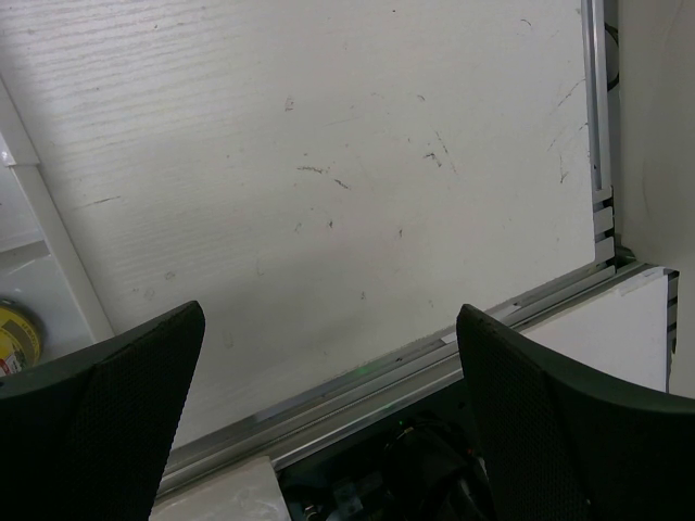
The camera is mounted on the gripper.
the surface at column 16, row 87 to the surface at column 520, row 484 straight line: 25.6cm
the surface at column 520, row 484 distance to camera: 9.5cm
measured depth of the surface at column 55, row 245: 19.5cm
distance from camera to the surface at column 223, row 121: 23.4cm
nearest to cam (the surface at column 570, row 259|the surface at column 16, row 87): the surface at column 16, row 87
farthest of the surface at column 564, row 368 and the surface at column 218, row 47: the surface at column 218, row 47
